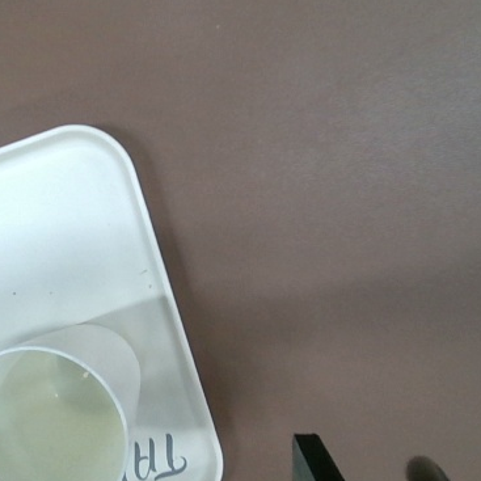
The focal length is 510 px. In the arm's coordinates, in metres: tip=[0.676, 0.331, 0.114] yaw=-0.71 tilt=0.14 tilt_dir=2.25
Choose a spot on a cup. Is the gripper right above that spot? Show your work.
Cup: pixel (55, 397)
Going straight down, the gripper lands at: (183, 351)
Gap right in the picture ≈ -0.073 m
Gap up in the picture ≈ -0.030 m
Picture right, in the arm's axes = (cos(yaw), sin(yaw)) = (cos(-0.71), sin(-0.71)) = (0.758, -0.652)
Picture up, in the arm's axes = (-sin(yaw), cos(yaw)) = (0.652, 0.758)
Move = gap right × picture right + gap up × picture up = -0.073 × (0.758, -0.652) + (-0.030) × (0.652, 0.758) = (-0.075, 0.025) m
Target = tip + move = (0.676, 0.331) + (-0.075, 0.025) = (0.601, 0.356) m
Length of the move = √((-0.075)² + 0.025²) = 0.079 m
Lined up (within 0.02 m)? 0.079 ≥ 0.02, so no
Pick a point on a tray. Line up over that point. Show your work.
Tray: pixel (25, 240)
Going straight down, the gripper lands at: (183, 351)
Gap right in the picture ≈ -0.087 m
Gap up in the picture ≈ 0.060 m
Picture right, in the arm's axes = (cos(yaw), sin(yaw)) = (cos(-0.71), sin(-0.71)) = (0.758, -0.652)
Picture up, in the arm's axes = (-sin(yaw), cos(yaw)) = (0.652, 0.758)
Move = gap right × picture right + gap up × picture up = -0.087 × (0.758, -0.652) + 0.060 × (0.652, 0.758) = (-0.027, 0.102) m
Target = tip + move = (0.676, 0.331) + (-0.027, 0.102) = (0.649, 0.433) m
Length of the move = √((-0.027)² + 0.102²) = 0.106 m
Already lined up (within 0.02 m)? 0.106 ≥ 0.02, so no
